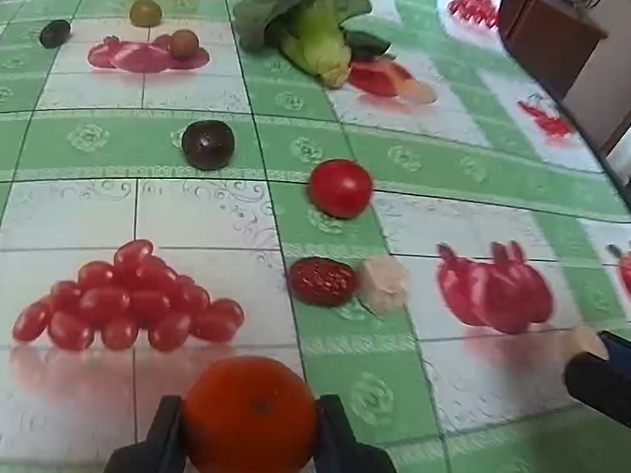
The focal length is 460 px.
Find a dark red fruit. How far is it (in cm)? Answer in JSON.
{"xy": [322, 282], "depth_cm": 19.0}
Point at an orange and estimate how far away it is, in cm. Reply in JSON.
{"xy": [248, 410], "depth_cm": 10.1}
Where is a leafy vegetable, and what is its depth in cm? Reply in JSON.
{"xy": [302, 8], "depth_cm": 28.6}
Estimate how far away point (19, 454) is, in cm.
14.6
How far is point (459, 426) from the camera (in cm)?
18.2
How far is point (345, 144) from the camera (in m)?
0.272
